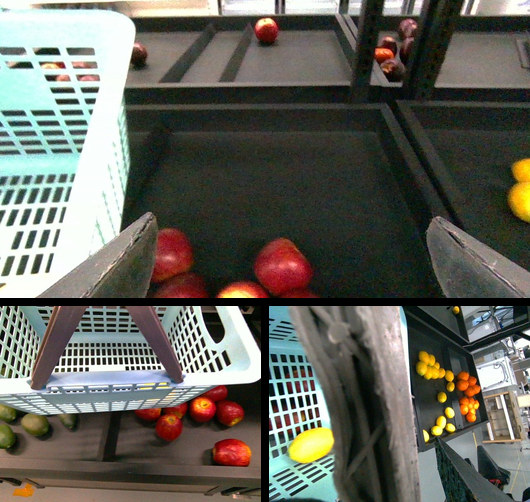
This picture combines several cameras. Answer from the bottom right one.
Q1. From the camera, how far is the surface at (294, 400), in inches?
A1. 12 inches.

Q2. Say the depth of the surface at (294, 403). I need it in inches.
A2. 12 inches.

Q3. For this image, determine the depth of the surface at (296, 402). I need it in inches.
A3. 12 inches.

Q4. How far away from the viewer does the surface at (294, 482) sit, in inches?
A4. 10 inches.

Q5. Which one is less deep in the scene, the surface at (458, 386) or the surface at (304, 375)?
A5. The surface at (304, 375).

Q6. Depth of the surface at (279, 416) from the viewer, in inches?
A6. 11 inches.

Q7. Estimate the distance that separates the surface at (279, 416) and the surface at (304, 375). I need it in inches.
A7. 3 inches.

